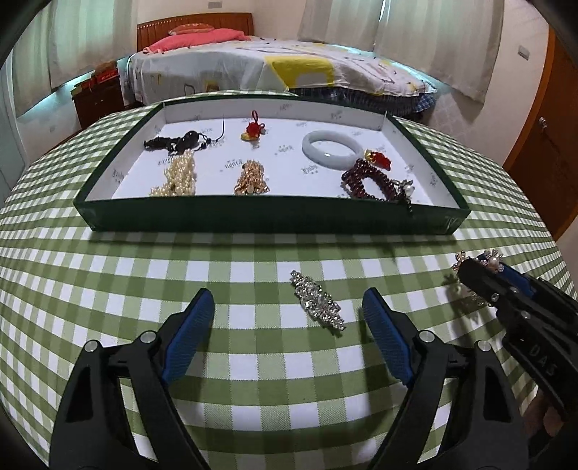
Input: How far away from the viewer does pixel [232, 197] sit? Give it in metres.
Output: 0.120 metres
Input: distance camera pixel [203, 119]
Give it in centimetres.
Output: 26.2 centimetres
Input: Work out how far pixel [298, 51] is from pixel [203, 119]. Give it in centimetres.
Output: 53.0 centimetres
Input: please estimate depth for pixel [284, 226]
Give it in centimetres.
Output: 14.7 centimetres
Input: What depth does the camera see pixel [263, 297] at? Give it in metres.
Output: 0.123 metres
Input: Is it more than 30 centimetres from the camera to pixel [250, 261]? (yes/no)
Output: no
